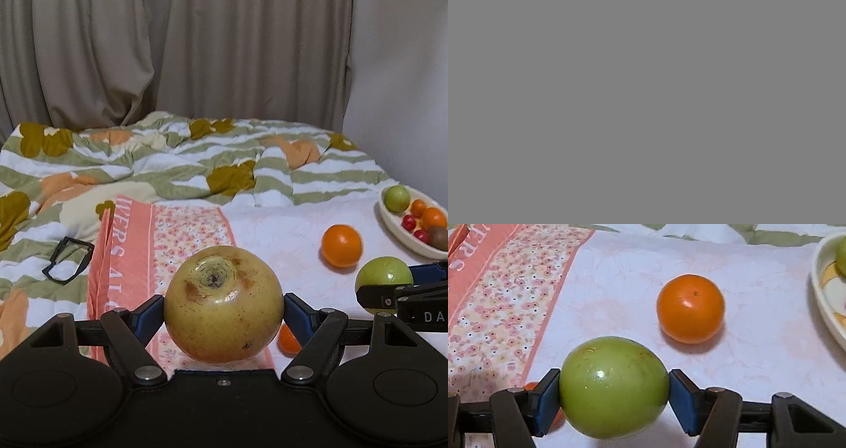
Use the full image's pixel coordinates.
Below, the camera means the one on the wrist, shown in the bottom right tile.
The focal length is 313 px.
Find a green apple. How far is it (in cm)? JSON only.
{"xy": [613, 387], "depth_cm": 11.7}
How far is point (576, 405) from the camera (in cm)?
12.0
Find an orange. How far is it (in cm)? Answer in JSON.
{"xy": [690, 309], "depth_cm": 23.9}
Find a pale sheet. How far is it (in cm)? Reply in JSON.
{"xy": [776, 336], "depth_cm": 25.6}
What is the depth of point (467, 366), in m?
0.27
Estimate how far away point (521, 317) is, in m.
0.31
